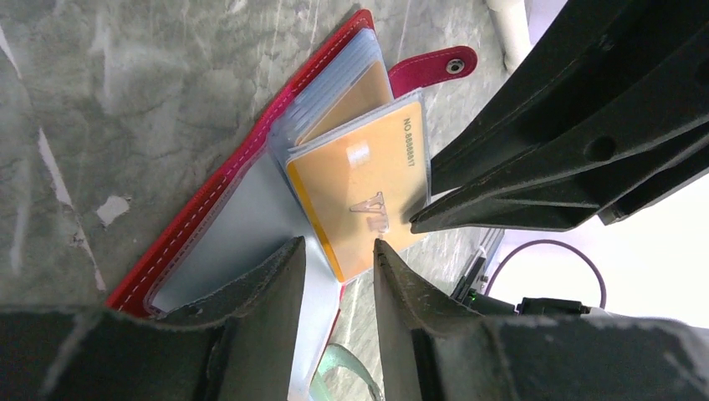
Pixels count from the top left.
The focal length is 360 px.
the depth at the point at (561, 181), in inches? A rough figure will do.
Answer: About 6in from the camera.
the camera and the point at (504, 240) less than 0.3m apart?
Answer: no
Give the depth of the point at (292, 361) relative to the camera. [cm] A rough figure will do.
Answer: Approximately 12cm.
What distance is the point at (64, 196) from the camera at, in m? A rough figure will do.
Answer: The point at (64, 196) sits about 0.08m away.
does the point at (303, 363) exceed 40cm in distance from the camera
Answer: no
